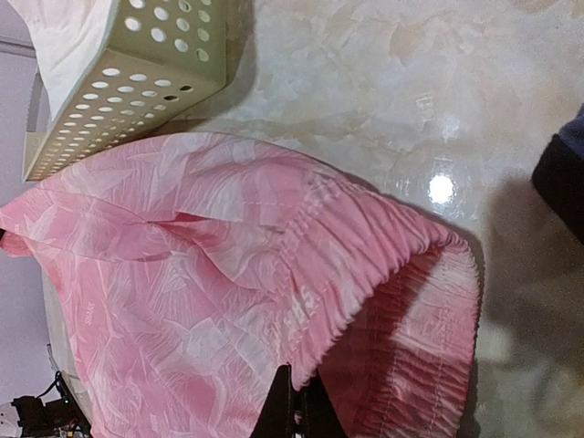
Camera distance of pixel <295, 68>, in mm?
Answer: about 148mm
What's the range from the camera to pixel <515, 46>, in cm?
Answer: about 8.8cm
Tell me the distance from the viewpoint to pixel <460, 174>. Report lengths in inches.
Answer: about 4.2in
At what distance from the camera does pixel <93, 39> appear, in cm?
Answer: about 24.9cm
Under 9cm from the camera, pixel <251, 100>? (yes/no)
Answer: no
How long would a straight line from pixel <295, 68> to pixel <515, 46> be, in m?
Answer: about 0.106m
